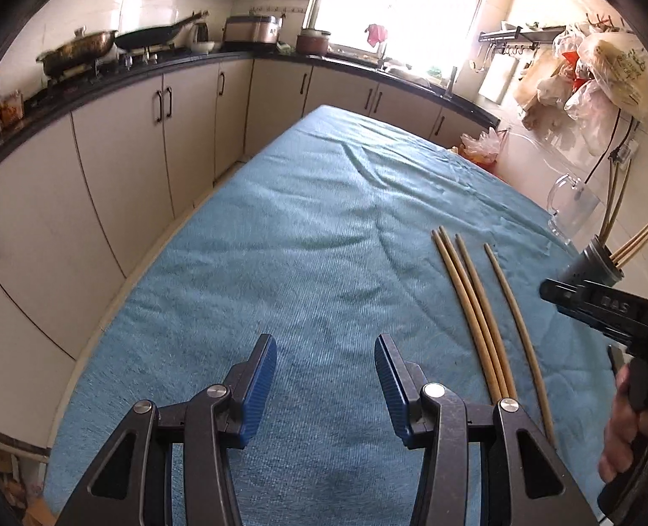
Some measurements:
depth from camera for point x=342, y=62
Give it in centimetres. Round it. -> Maybe 110 cm.
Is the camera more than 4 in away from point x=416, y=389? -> no
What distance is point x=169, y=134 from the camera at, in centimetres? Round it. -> Approximately 80 cm.
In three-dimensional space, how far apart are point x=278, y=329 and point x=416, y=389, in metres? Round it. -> Roughly 0.09 m in a straight line.
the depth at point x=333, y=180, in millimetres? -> Maybe 270 mm.
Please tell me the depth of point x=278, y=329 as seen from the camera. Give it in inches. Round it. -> The depth is 6 in.
